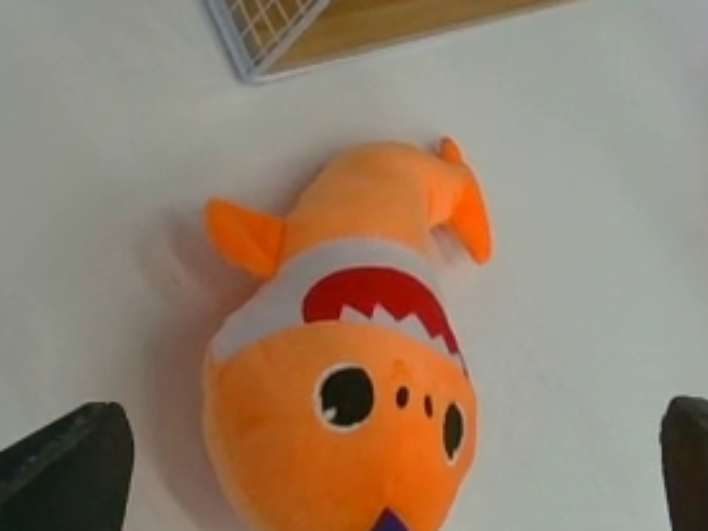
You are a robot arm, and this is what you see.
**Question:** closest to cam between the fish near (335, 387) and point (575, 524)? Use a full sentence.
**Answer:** The nearer to the camera, of the fish near (335, 387) and point (575, 524), is the fish near (335, 387).

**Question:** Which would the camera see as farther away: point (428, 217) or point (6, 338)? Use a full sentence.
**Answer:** Between point (6, 338) and point (428, 217), the one that lies farther from the camera is point (428, 217).

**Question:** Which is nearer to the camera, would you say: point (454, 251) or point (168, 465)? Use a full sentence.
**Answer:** Between point (454, 251) and point (168, 465), the lens is nearest to point (168, 465).

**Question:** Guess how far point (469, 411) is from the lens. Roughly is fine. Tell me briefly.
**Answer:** The distance from the camera to point (469, 411) is 39 centimeters.

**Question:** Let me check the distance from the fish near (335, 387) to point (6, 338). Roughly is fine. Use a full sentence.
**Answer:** A string stretched from the fish near (335, 387) to point (6, 338) would measure 13 centimeters.

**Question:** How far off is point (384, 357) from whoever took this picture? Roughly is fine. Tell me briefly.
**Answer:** Point (384, 357) sits 36 centimeters from the camera.

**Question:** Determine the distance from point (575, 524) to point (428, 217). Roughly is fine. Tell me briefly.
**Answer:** As the crow flies, point (575, 524) to point (428, 217) is 18 centimeters.

